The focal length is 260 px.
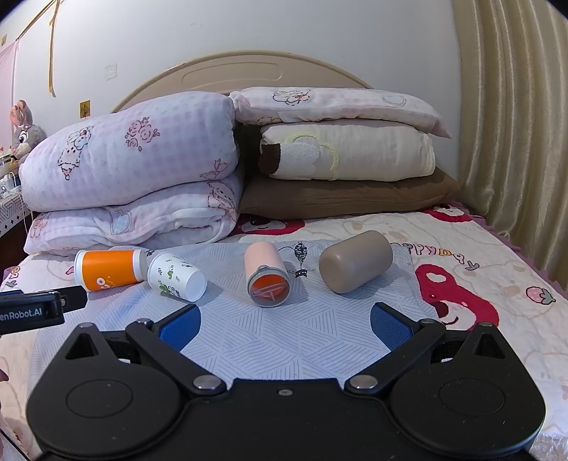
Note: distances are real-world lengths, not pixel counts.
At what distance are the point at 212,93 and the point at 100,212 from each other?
0.394 m

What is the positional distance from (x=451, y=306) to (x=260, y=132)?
613 mm

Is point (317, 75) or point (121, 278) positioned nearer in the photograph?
point (121, 278)

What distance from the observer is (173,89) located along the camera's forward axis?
859 millimetres

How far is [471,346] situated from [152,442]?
0.299ft

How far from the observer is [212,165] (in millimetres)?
538

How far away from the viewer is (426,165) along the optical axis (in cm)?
62.6

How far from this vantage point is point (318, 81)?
0.882 meters

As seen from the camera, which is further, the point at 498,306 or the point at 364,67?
the point at 364,67

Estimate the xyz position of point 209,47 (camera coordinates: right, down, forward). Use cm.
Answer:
(-30.7, -83.5, 83.7)

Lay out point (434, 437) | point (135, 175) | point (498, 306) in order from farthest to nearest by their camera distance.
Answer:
point (135, 175) > point (498, 306) > point (434, 437)

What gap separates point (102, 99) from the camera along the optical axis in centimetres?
89.7

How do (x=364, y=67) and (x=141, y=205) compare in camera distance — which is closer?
(x=141, y=205)

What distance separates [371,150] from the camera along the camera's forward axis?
60.7 centimetres

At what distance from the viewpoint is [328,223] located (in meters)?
0.663

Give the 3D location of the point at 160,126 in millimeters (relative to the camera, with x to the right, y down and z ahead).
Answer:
(-252, -247, 459)

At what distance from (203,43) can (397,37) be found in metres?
0.845

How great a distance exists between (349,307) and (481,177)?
1.052 metres

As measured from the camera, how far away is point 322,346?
306mm

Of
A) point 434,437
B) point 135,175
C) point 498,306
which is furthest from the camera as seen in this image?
point 135,175

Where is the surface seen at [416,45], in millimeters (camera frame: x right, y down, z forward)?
(611, -930, 830)

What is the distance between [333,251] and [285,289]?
89 mm

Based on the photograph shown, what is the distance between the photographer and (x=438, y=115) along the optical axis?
0.595 metres
